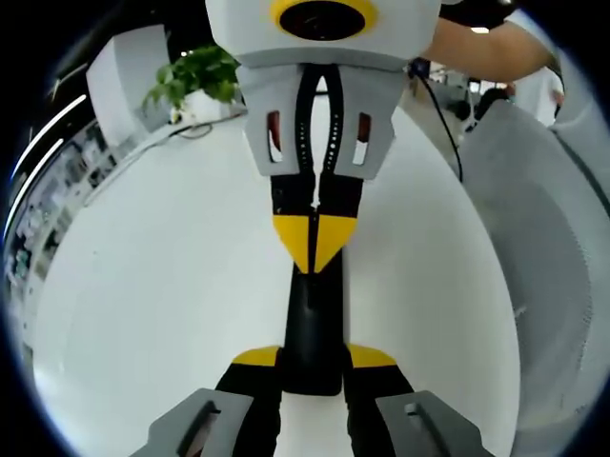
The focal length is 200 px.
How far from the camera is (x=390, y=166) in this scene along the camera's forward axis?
0.250 metres

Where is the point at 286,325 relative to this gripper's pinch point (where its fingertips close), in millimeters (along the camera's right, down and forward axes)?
(-17, 5, 7)

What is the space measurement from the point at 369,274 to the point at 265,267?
8.7cm

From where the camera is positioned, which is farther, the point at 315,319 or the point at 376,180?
the point at 376,180

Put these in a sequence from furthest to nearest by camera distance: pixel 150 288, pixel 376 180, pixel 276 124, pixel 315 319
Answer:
pixel 376 180 → pixel 150 288 → pixel 315 319 → pixel 276 124

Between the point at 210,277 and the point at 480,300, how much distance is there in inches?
9.73

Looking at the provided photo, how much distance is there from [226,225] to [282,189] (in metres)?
0.127

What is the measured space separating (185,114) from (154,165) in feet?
0.962

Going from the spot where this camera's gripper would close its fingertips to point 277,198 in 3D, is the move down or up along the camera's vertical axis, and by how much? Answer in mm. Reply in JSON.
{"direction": "up", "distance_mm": 75}

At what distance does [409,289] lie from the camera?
147 mm

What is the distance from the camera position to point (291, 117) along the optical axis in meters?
0.083

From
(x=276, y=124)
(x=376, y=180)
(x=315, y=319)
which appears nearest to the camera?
(x=276, y=124)

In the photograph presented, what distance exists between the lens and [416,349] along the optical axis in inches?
4.68

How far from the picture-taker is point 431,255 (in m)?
0.164

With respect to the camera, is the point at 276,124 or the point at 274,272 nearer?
the point at 276,124

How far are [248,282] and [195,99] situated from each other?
2.043 ft

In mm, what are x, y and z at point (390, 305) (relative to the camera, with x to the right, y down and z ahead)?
(57, 46, 142)

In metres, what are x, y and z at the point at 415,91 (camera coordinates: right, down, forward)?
(1.828, -2.803, 2.595)

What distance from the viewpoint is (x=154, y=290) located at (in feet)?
0.518

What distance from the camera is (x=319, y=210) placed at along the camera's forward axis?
0.111m

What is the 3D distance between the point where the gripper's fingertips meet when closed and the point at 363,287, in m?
0.052

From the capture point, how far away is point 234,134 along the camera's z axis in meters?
0.376

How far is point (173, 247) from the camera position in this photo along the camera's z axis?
0.191m

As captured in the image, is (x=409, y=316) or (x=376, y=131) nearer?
(x=376, y=131)

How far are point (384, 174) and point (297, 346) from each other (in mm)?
219

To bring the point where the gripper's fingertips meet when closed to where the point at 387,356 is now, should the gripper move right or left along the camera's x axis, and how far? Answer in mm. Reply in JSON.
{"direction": "right", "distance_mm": 34}

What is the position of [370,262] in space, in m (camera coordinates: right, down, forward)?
(0.046, 0.015, 0.165)
